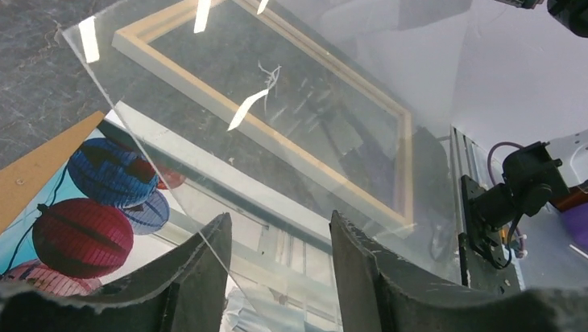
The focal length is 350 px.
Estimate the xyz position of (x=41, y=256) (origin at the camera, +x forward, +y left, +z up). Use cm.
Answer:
(21.3, 16.0, -5.7)

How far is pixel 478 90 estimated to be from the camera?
2.667ft

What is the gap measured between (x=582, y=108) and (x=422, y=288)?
94.4 centimetres

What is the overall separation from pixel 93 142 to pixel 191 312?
252 mm

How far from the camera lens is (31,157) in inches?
9.70

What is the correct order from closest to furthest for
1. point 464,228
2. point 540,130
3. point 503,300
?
point 503,300
point 464,228
point 540,130

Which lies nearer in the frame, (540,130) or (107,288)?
(107,288)

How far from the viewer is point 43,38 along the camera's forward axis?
358mm

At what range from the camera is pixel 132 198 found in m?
0.274

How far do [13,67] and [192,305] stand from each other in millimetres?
356

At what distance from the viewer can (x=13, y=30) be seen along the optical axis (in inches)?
13.52

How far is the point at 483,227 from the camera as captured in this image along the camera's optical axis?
1.939ft

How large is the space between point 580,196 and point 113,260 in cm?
104.3

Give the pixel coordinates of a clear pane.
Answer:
(277, 103)

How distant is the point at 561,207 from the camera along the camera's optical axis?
0.888 m

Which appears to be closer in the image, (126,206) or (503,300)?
(503,300)

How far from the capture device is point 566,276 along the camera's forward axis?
26.33 inches

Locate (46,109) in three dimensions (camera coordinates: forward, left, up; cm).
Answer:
(30.8, 22.3, 5.1)
